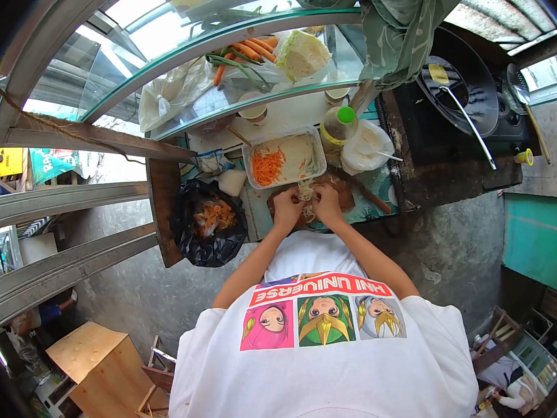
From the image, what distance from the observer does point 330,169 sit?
0.569m

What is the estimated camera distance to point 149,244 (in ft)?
1.505

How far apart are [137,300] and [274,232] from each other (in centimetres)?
195.9

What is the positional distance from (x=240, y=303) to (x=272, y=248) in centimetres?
18.2

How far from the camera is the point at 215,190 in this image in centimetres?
59.1

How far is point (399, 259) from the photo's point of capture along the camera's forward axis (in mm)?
1342

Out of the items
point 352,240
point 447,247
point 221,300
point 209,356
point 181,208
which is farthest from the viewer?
point 447,247

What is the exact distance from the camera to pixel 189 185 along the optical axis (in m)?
0.522

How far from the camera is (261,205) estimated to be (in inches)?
24.27

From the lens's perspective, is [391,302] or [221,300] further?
[221,300]

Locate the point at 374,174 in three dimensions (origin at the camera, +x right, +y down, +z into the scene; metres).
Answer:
(0.276, -0.101, 0.572)

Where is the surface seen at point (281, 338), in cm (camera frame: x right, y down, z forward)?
(0.1, 14.8, 21.3)

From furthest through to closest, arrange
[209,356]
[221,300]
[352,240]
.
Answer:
[352,240], [221,300], [209,356]

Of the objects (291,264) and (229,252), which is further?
(229,252)

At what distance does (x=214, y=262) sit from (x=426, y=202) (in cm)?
64.4

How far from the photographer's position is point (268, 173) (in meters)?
0.575

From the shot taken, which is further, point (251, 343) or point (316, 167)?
point (316, 167)

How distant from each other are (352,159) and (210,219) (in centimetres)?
41.4

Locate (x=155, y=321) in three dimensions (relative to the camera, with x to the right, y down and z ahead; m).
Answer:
(-1.203, 1.066, 1.605)

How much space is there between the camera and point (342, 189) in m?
0.575

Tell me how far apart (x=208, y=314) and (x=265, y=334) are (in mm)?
145

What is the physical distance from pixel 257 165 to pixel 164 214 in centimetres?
28.9

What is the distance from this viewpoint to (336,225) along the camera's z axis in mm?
456
